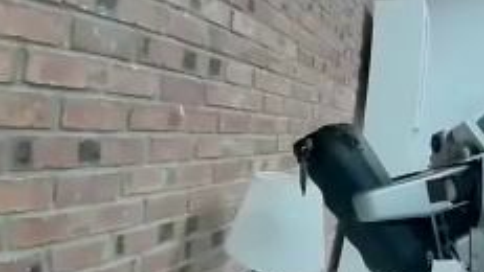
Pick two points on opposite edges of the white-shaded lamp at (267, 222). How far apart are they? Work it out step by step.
Actual size ~ 18.0 cm
Edge pixels: (235, 217), (322, 232)
Size in the image = sqrt((322 - 235)**2 + (232 - 217)**2) = 88 px
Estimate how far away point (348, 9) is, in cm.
139.7
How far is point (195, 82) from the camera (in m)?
0.649
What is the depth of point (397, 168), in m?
1.441
